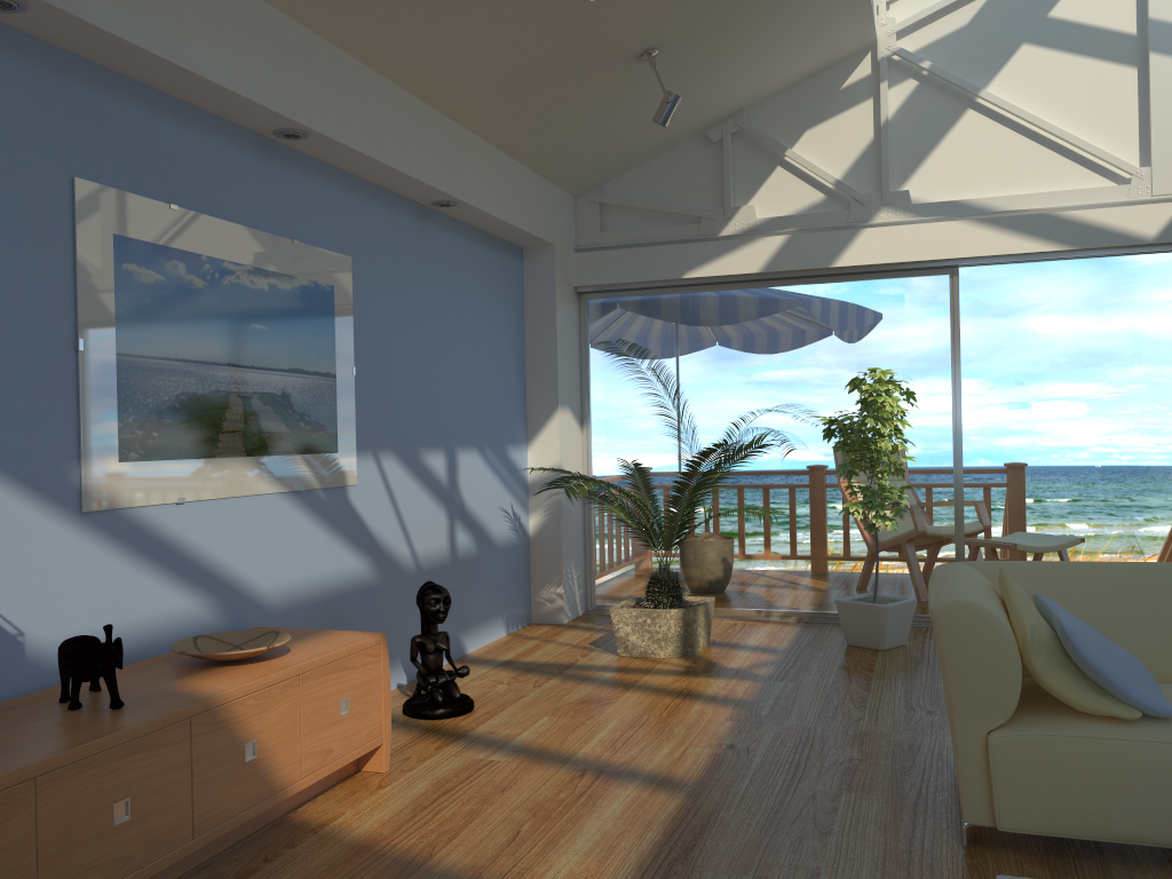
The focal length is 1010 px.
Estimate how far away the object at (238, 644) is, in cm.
299.8
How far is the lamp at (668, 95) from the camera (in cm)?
477.1
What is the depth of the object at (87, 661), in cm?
247.9
